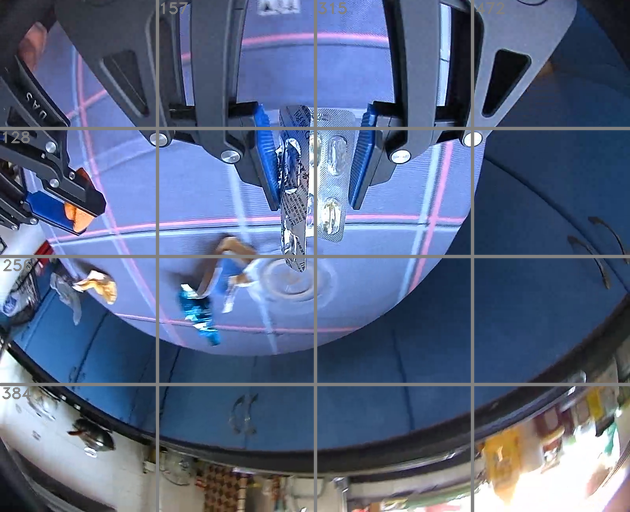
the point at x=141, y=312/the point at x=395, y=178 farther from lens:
The point at x=141, y=312
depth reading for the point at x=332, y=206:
13 cm
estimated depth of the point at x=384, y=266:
24 cm
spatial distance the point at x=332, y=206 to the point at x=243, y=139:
7 cm
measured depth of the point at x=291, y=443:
35 cm
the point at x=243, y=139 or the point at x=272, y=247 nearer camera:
The point at x=243, y=139
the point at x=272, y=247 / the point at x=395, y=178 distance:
13 cm
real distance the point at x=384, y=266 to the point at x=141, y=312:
35 cm
